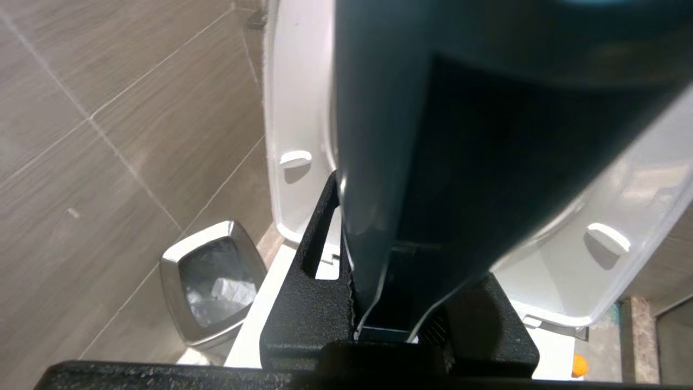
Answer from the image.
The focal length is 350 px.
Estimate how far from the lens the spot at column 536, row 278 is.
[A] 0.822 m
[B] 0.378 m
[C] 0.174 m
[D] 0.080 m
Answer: [B]
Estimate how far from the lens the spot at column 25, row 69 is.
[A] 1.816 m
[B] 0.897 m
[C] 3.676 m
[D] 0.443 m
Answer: [D]
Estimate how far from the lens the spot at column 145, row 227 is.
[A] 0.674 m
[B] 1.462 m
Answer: [A]
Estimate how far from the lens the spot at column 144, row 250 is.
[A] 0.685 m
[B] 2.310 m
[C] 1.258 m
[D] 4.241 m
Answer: [A]
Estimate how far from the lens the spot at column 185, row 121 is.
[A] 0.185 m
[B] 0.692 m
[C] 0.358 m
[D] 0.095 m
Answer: [B]
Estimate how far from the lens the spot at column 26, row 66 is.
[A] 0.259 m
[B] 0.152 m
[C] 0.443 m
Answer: [C]
